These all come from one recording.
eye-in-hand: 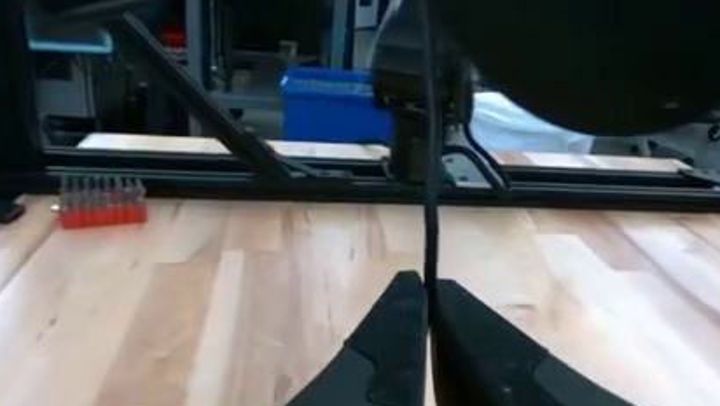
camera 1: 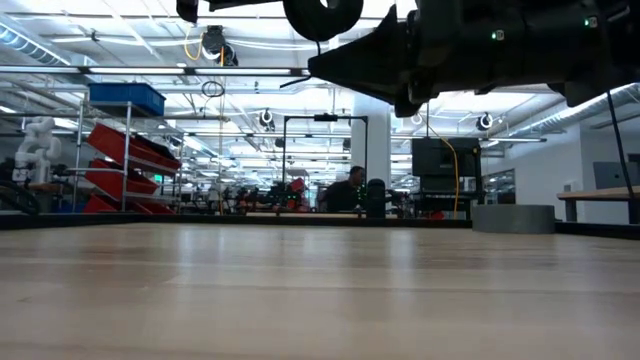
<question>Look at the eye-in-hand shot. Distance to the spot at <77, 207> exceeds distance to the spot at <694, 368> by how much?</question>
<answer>4.3 inches.</answer>
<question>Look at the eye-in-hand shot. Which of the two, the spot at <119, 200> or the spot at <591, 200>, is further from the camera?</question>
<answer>The spot at <591, 200>.</answer>
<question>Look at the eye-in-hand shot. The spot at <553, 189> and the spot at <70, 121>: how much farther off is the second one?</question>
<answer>70.2 inches.</answer>
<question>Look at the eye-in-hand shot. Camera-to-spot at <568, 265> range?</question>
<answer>17.7 inches.</answer>
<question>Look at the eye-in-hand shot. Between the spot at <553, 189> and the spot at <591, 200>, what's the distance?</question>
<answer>1.7 inches.</answer>
